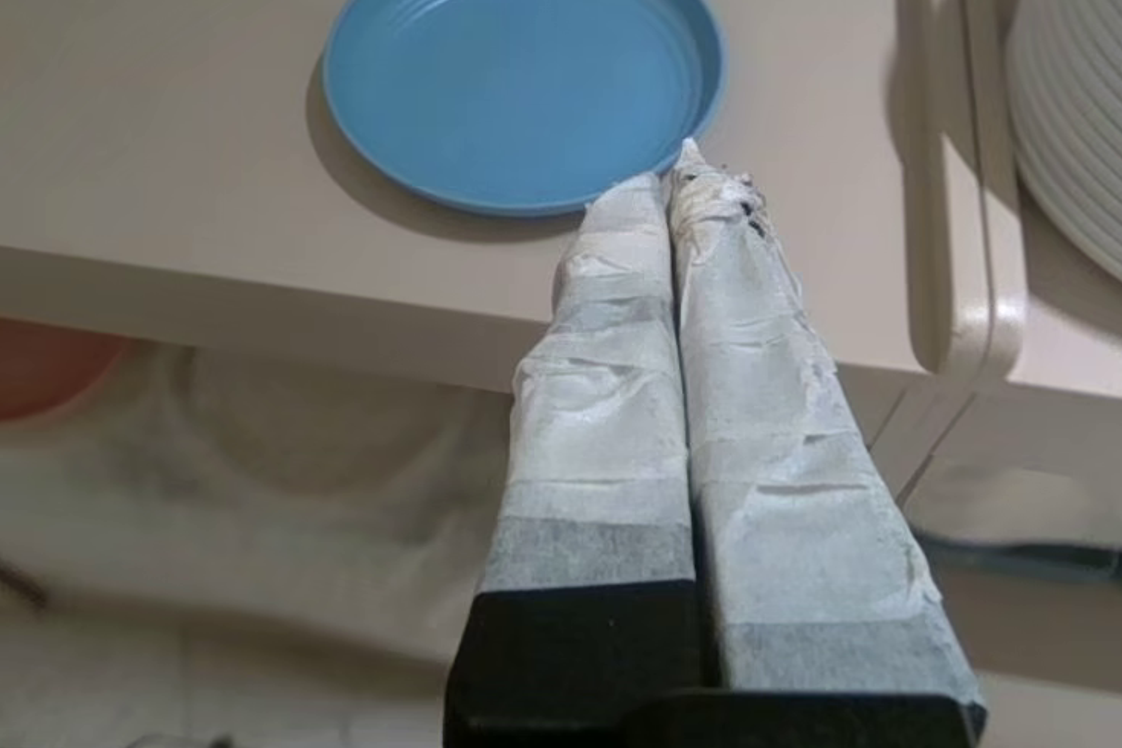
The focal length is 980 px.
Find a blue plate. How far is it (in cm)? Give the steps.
Pixel: (525, 51)
Endpoints: (324, 71), (722, 71)
Size in pixels = 722 − 324 = 398 px
Real size ≈ 19.1 cm
Distance = focal length × real size ÷ size in pixels = 980 × 19.1 ÷ 398 = 47.0 cm
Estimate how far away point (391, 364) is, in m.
0.459
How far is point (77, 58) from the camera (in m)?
0.499
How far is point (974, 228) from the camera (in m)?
0.415
